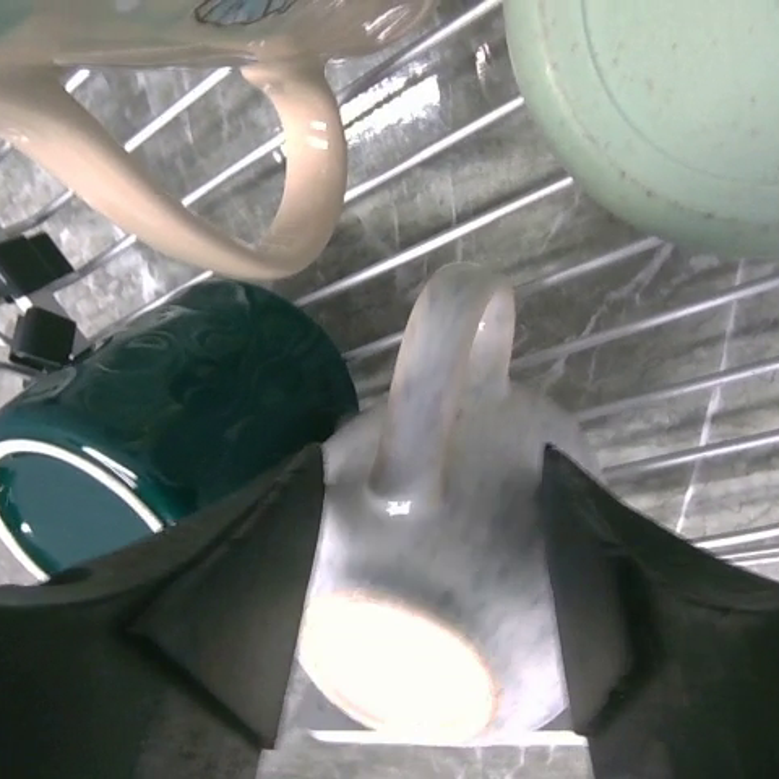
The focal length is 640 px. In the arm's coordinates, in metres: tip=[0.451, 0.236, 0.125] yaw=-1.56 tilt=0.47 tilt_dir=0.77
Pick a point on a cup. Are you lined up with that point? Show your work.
Cup: at (430, 641)
Going straight down, the gripper lands at: (429, 465)
Gap right in the image ≈ 0.011 m
Gap up in the image ≈ -0.026 m
Image right, in the arm's axes = (cos(yaw), sin(yaw)) = (cos(-1.56), sin(-1.56)) = (0.011, -1.000)
Image up, in the arm's axes = (-sin(yaw), cos(yaw)) = (1.000, 0.011)
Move = gap right × image right + gap up × image up = 0.011 × (0.011, -1.000) + (-0.026) × (1.000, 0.011) = (-0.026, -0.011) m
Target = tip + move = (0.451, 0.236) + (-0.026, -0.011) = (0.425, 0.225) m
Distance to move = √((-0.026)² + (-0.011)²) = 0.028 m
Lined up (within 0.02 m)? 0.028 ≥ 0.02, so no
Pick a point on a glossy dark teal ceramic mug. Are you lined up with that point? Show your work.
Glossy dark teal ceramic mug: at (221, 380)
Going straight down, the gripper lands at: (429, 465)
Gap right in the image ≈ -0.070 m
Gap up in the image ≈ 0.001 m
Image right, in the arm's axes = (cos(yaw), sin(yaw)) = (cos(-1.56), sin(-1.56)) = (0.011, -1.000)
Image up, in the arm's axes = (-sin(yaw), cos(yaw)) = (1.000, 0.011)
Move = gap right × image right + gap up × image up = -0.070 × (0.011, -1.000) + 0.001 × (1.000, 0.011) = (0.000, 0.070) m
Target = tip + move = (0.451, 0.236) + (0.000, 0.070) = (0.451, 0.306) m
Distance to move = √(0.000² + 0.070²) = 0.070 m
Lined up (within 0.02 m)? 0.070 ≥ 0.02, so no
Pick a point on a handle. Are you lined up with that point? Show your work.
Handle: at (460, 333)
Going straight down, the gripper lands at: (429, 465)
Gap right in the image ≈ 0.005 m
Gap up in the image ≈ 0.031 m
Image right, in the arm's axes = (cos(yaw), sin(yaw)) = (cos(-1.56), sin(-1.56)) = (0.011, -1.000)
Image up, in the arm's axes = (-sin(yaw), cos(yaw)) = (1.000, 0.011)
Move = gap right × image right + gap up × image up = 0.005 × (0.011, -1.000) + 0.031 × (1.000, 0.011) = (0.031, -0.005) m
Target = tip + move = (0.451, 0.236) + (0.031, -0.005) = (0.482, 0.231) m
Distance to move = √(0.031² + (-0.005)²) = 0.031 m
Lined up (within 0.02 m)? 0.031 ≥ 0.02, so no
